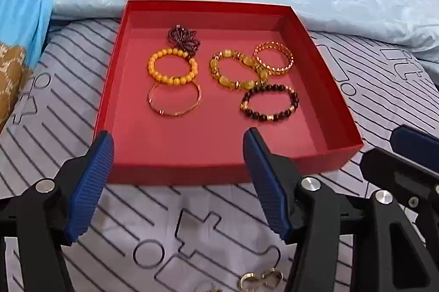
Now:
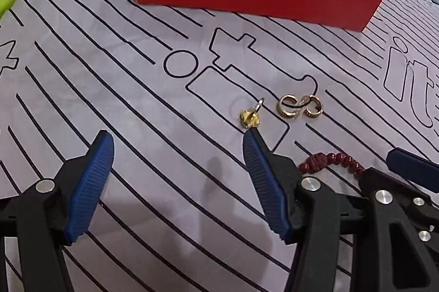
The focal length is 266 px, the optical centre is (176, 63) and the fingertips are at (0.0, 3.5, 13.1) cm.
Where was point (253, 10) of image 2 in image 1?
[221, 180]
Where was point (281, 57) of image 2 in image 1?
[246, 231]
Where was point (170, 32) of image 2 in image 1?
[137, 219]
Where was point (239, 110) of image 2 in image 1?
out of view
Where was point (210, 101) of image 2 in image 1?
[176, 288]
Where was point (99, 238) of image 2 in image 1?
out of view
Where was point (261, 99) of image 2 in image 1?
[222, 280]
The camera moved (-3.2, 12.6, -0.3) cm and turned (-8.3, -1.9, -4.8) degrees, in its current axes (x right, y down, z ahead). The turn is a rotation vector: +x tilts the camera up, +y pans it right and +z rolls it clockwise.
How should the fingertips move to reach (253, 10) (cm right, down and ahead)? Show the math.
Same point in image 1: (221, 180)
Lens distortion: too large to triangulate
Depth by eye ≈ 23.3 cm
Right of the camera ≈ 7.0 cm
Down from the camera ≈ -4.9 cm
From the fingertips = (right, down, depth) − fingertips = (7.0, -4.9, 23.3) − (0.0, 3.5, 13.1) = (7.0, -8.4, 10.2) cm
Between the fingers? no
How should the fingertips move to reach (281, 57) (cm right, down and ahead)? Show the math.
Same point in image 1: (246, 231)
Lens distortion: too large to triangulate
Depth by eye ≈ 20.9 cm
Right of the camera ≈ 8.8 cm
Down from the camera ≈ -0.6 cm
From the fingertips = (right, down, depth) − fingertips = (8.8, -0.6, 20.9) − (0.0, 3.5, 13.1) = (8.8, -4.1, 7.8) cm
Between the fingers? no
